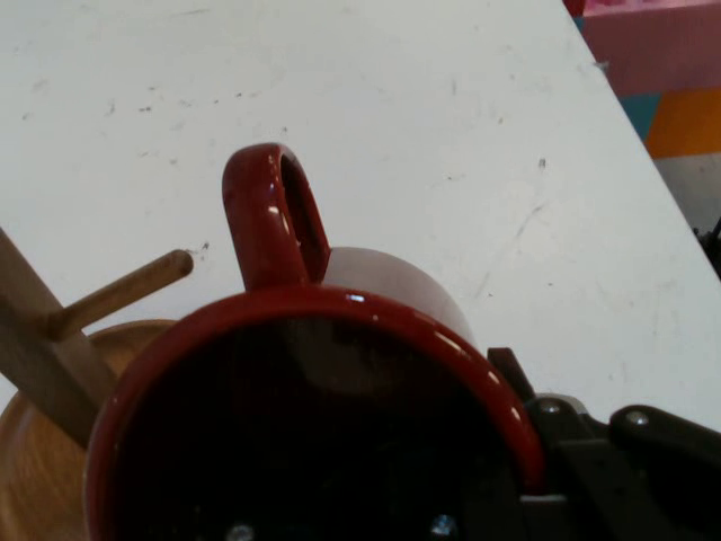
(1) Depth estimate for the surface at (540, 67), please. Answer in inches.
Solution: Approximately 20.4 inches
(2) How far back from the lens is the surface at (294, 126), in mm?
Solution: Approximately 502 millimetres
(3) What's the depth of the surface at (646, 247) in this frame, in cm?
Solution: Approximately 41.3 centimetres
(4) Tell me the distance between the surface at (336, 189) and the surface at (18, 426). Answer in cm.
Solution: Approximately 23.5 centimetres
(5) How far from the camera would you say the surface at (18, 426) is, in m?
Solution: Approximately 0.361 metres
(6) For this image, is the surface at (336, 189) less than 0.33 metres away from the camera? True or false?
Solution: False
